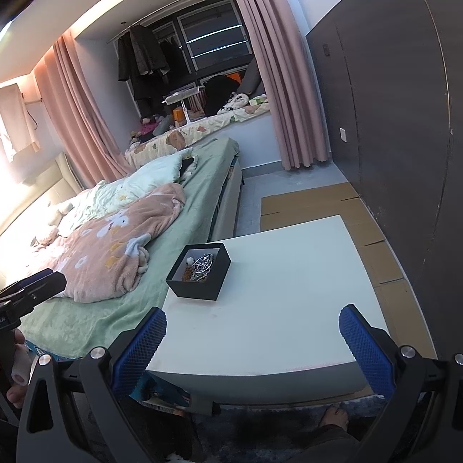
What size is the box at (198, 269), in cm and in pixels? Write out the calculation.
Real size ≈ 13.6 cm
Opposite edges: (188, 298), (208, 243)
Size in pixels = √((208 − 188)² + (298 − 243)²) = 59 px
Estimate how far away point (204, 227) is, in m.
0.835
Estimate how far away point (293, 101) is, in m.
1.409
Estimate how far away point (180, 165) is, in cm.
108.7
